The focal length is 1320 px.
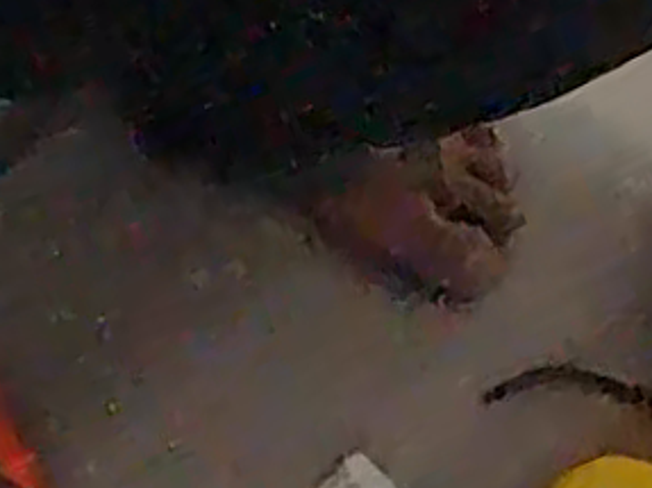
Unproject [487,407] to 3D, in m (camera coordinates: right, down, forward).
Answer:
(0.075, 0.077, 0.619)

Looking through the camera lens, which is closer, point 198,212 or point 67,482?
point 67,482

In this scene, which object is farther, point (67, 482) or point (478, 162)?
point (478, 162)

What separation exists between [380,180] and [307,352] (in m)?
0.09

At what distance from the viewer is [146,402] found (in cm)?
59.9

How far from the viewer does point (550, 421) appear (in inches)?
24.05

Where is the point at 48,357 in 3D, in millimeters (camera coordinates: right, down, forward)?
(-124, 51, 589)

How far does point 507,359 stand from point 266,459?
12.3 centimetres

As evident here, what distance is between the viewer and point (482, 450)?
61.2cm

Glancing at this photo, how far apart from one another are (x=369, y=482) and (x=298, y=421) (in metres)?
0.04

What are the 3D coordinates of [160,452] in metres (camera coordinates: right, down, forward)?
(-0.075, 0.094, 0.591)

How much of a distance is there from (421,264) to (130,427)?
16.0 centimetres

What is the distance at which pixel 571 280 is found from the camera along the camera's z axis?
0.63 meters

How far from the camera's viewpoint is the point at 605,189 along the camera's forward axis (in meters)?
0.63

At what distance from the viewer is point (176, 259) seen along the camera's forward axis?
625mm

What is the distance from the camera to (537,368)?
24.48 inches

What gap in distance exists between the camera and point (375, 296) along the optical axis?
2.086 ft

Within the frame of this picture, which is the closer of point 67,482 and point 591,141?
point 67,482

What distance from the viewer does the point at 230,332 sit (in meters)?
0.62

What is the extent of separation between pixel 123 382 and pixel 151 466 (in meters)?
0.04

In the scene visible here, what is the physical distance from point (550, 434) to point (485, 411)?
0.03 m
